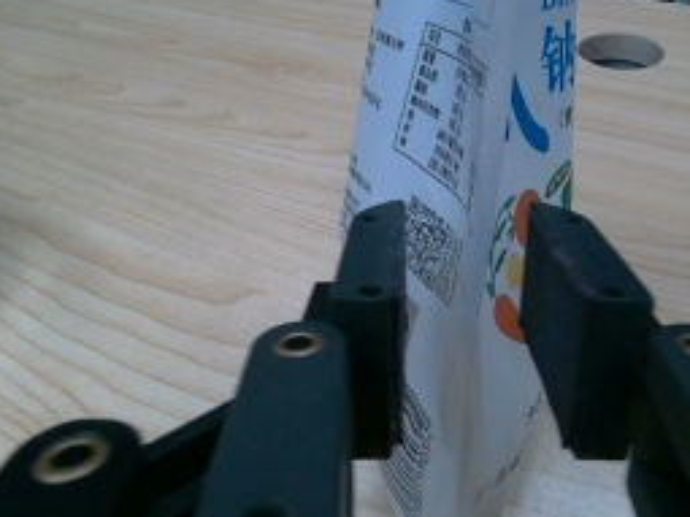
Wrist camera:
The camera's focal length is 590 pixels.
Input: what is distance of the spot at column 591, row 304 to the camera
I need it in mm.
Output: About 71 mm.
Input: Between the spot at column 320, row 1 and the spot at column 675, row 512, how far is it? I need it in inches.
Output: roughly 17.0 in
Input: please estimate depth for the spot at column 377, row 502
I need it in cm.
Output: Approximately 16.1 cm.
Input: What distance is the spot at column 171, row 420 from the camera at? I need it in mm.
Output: About 192 mm.
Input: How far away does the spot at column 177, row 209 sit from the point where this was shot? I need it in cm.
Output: Estimated at 27.1 cm.
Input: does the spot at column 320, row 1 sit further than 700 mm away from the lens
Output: no
